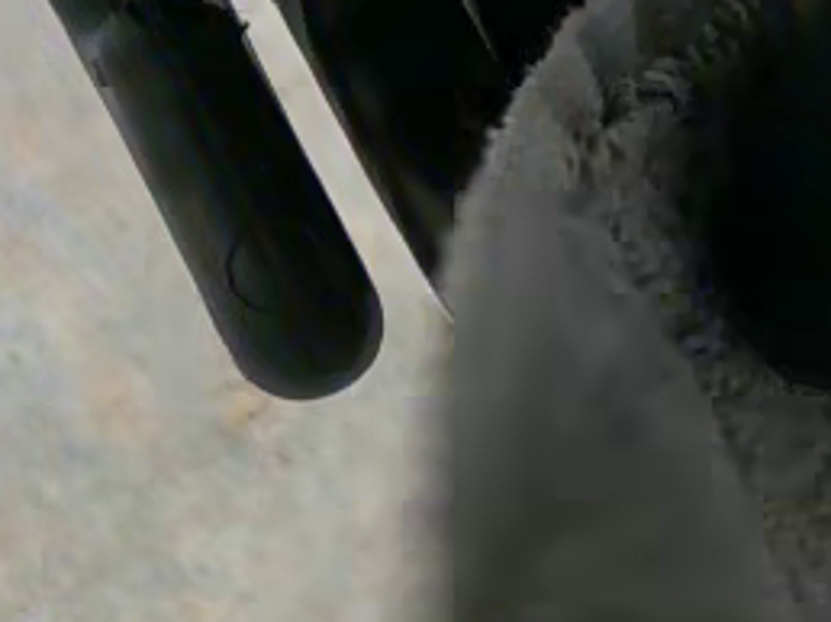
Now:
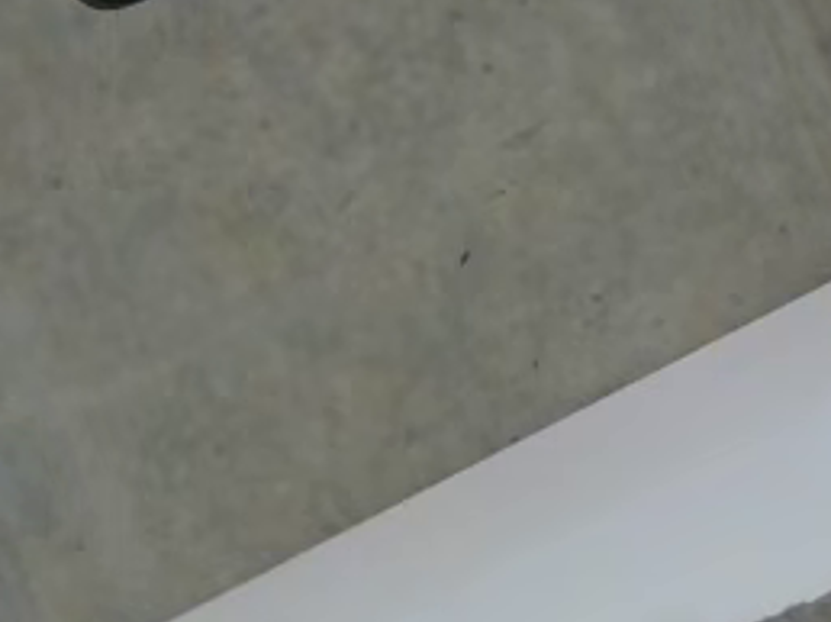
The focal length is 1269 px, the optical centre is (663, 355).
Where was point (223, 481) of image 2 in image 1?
out of view
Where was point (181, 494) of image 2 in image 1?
out of view
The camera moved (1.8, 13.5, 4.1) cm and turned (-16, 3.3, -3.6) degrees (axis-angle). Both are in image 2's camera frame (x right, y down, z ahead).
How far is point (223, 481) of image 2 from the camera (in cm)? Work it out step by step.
In image 1: out of view, so can't triangulate
Estimated depth ≈ 62.7 cm
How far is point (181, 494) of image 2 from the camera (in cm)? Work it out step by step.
In image 1: out of view, so can't triangulate
Estimated depth ≈ 62.2 cm
